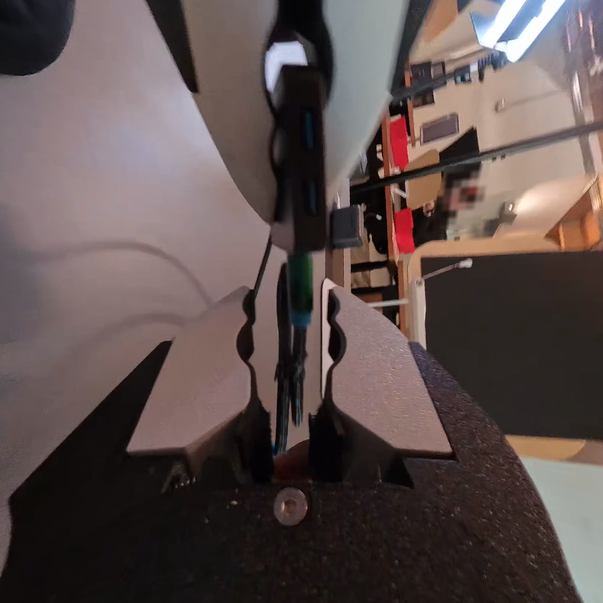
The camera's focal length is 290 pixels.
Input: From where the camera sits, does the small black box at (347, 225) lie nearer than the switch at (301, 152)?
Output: No.
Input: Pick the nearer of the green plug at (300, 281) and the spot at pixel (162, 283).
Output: The nearer one is the green plug at (300, 281).
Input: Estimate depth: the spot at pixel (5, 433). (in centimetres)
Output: Maybe 12.1 centimetres.
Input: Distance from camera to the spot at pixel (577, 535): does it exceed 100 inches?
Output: Yes.
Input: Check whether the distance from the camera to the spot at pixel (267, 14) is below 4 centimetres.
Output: No.
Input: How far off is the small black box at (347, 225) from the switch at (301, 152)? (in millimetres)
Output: Just about 492 millimetres.
